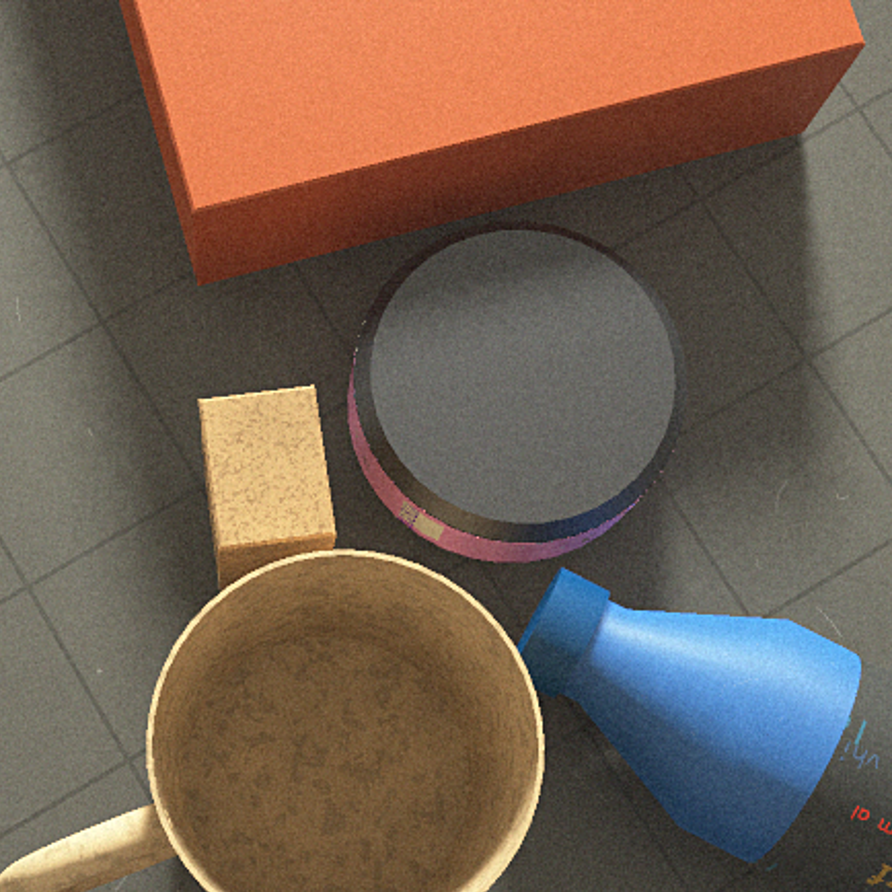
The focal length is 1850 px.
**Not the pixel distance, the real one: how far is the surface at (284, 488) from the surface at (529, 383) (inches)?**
3

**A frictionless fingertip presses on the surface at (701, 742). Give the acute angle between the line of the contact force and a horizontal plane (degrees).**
53

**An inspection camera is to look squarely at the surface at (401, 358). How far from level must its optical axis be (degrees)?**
90

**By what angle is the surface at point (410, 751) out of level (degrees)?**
0

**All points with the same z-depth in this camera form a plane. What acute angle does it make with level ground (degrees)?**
16

